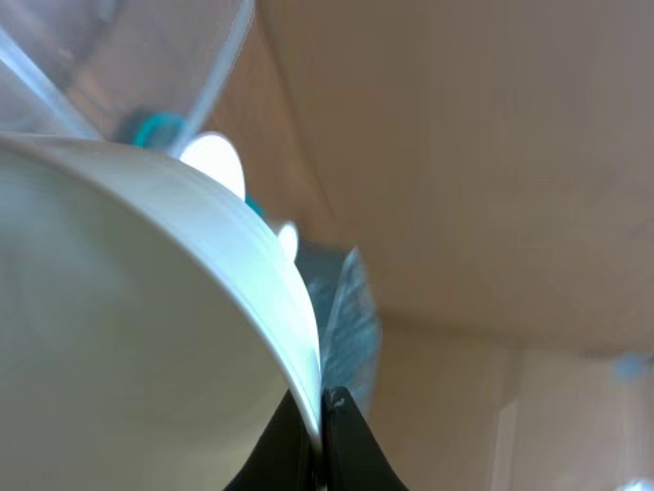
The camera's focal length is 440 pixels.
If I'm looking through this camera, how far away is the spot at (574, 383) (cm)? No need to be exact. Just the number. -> 118
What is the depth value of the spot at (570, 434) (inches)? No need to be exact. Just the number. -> 44
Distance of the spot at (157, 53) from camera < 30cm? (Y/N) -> N
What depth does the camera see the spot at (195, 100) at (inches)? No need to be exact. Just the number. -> 17
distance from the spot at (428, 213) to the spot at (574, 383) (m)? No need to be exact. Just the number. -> 0.73
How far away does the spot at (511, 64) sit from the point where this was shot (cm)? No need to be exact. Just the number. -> 51
